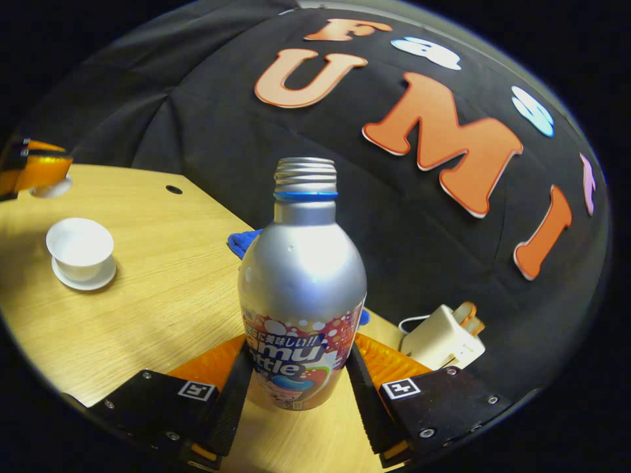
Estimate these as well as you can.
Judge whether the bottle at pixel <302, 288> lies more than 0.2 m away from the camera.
no
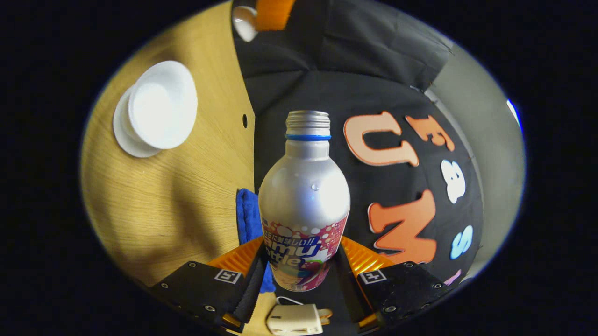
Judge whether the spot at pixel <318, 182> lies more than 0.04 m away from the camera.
yes
